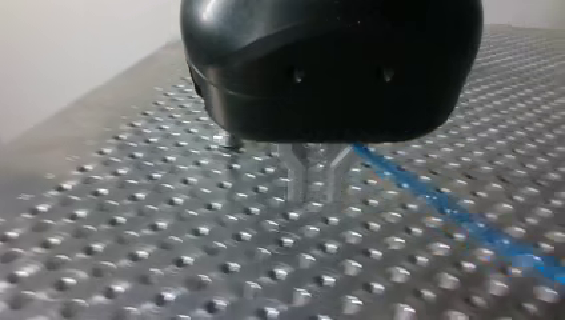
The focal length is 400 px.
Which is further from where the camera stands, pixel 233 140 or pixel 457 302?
pixel 233 140

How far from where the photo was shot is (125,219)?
194mm

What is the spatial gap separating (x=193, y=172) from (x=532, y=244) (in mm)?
177

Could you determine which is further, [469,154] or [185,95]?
[185,95]

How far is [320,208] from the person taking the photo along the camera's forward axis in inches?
8.21

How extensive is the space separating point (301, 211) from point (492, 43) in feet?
1.519

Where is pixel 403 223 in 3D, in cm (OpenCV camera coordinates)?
(5.8, 2.5, 20.1)

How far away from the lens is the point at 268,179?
0.754ft

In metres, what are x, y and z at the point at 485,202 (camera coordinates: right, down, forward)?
(0.108, 0.016, 0.221)

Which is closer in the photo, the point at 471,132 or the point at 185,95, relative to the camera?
the point at 471,132

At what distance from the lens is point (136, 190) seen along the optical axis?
0.705 feet

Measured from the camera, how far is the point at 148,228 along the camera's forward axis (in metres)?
0.189

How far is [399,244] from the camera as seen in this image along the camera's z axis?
18.9 centimetres

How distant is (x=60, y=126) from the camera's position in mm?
273

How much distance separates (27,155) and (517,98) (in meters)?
0.382

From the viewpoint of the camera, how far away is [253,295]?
0.159 meters

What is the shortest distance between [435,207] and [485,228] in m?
0.026
